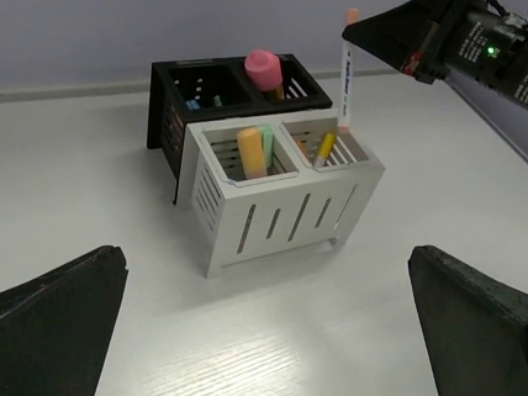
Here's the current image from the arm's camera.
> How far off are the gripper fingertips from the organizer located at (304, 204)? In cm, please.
I estimate 34.9 cm.
